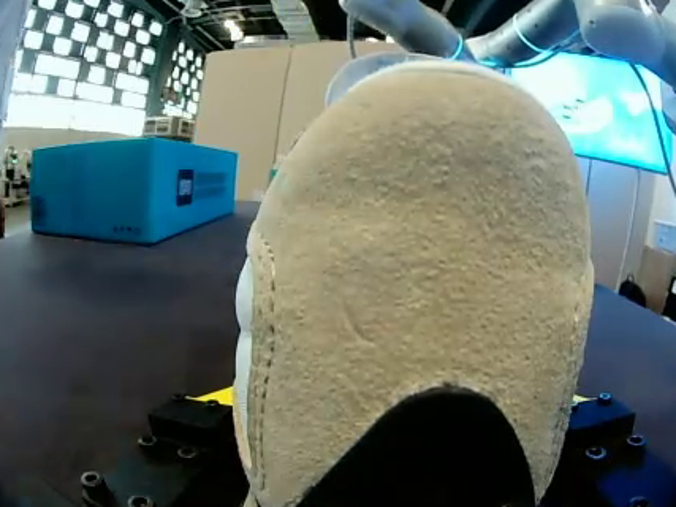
Determine whether pixel (x=352, y=311) is positioned farther from the camera than pixel (x=637, y=385). (yes/no)
Answer: no
Work out how far pixel (x=352, y=330) is from the camera's viewpoint.
Answer: 6.2 cm
Measure how far pixel (x=629, y=270) and pixel (x=171, y=162) are from each other.
Answer: 302.5 cm
Can you tell how far pixel (x=171, y=162) is from the camera?
Answer: 43.0 cm
